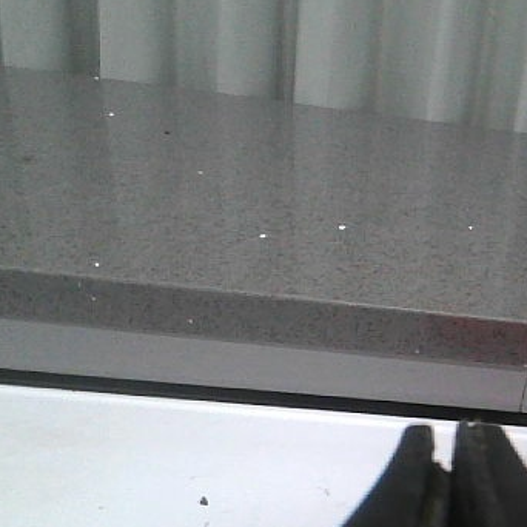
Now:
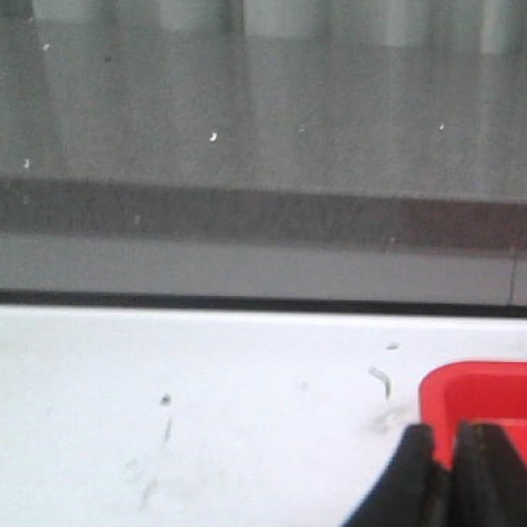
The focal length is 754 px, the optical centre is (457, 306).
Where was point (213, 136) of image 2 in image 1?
[262, 233]
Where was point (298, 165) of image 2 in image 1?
[336, 272]
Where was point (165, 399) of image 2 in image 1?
[203, 501]
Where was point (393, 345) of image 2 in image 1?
hidden
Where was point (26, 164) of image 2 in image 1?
[96, 262]
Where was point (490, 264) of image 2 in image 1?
[505, 375]
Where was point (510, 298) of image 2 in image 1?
[522, 406]
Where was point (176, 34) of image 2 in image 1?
[229, 100]
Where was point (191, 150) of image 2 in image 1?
[242, 250]
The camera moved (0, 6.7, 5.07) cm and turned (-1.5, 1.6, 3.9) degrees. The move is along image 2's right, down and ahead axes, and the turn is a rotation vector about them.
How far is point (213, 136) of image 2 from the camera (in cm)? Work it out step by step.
Same point in image 1: (262, 233)
Lens distortion: small
Corrected for the turn = (262, 233) rotated by (1.5, -1.6, -3.9) degrees = (234, 227)
Disparity in y = 227 - 136 = 91 px
Pixels from centre = 227 - 306 = -79 px
Depth = (focal length * move down - pixels from centre * move ahead) / disparity = (754 * 6.7 - (-79) * 5.07) / 91 = (5051.8 - (-400.53)) / 91 = 5452.33 / 91 = 59.9 cm
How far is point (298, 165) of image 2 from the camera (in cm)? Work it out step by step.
Same point in image 1: (336, 272)
Lens distortion: small
Corrected for the turn = (336, 272) rotated by (1.5, -1.6, -3.9) degrees = (311, 261)
Disparity in y = 261 - 165 = 96 px
Pixels from centre = 261 - 306 = -45 px
Depth = (focal length * move down - pixels from centre * move ahead) / disparity = (754 * 6.7 - (-45) * 5.07) / 96 = (5051.8 - (-228.15)) / 96 = 5279.95 / 96 = 55.0 cm
